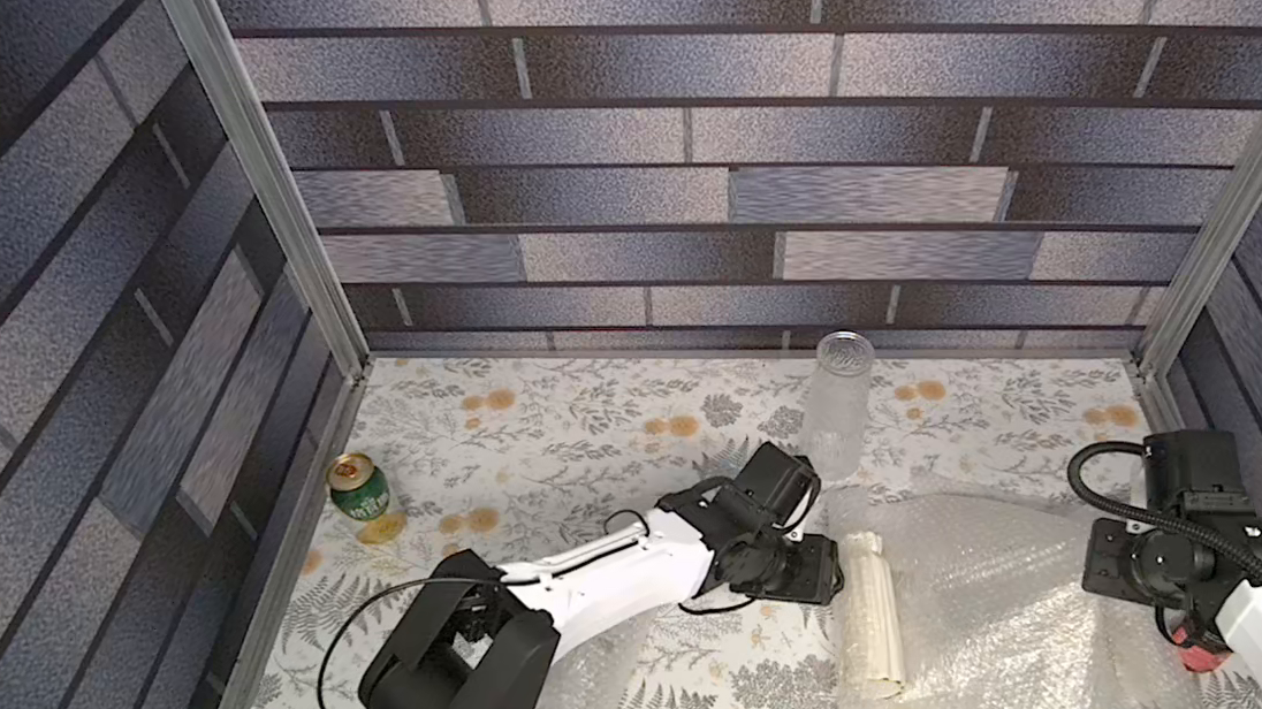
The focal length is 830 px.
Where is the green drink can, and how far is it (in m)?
(359, 488), 0.954 m
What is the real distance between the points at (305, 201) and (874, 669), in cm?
90.0
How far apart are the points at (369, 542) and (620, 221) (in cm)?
51.8
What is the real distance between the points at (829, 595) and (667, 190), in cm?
56.0
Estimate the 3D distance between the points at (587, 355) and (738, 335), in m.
0.229
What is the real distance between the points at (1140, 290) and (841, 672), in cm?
73.5
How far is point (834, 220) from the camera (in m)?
1.109
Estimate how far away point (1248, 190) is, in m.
1.031
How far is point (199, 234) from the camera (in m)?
0.906
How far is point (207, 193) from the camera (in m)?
0.925
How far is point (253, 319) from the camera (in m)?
1.017
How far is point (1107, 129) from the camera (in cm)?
100.6
